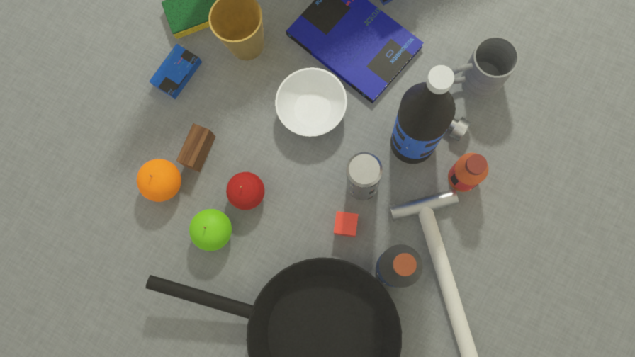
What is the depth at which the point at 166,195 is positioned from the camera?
0.893 meters

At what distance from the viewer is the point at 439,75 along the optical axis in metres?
0.639

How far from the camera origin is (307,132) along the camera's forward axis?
3.051 feet

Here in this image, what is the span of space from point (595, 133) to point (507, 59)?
19.9 centimetres

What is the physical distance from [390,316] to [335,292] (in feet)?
0.318

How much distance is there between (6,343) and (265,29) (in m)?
0.696

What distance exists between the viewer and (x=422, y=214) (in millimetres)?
887

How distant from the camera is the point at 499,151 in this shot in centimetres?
92.2

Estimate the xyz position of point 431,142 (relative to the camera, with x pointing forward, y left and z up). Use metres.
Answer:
(0.789, -0.166, 0.053)

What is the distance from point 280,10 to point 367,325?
574 mm

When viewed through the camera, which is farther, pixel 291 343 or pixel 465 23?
pixel 465 23

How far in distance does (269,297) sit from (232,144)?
272 mm

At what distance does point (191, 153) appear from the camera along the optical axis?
0.906 m

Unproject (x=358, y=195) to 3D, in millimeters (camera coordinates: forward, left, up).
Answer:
(867, -66, -26)

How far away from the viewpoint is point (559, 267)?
88.0cm

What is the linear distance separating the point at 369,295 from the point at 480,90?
38.5 centimetres

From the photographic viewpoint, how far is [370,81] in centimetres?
94.1

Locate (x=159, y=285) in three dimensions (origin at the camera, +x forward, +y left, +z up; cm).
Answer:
(84.1, 24.3, -16.5)

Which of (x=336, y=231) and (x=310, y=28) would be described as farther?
(x=310, y=28)

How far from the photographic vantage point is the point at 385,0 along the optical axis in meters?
0.969
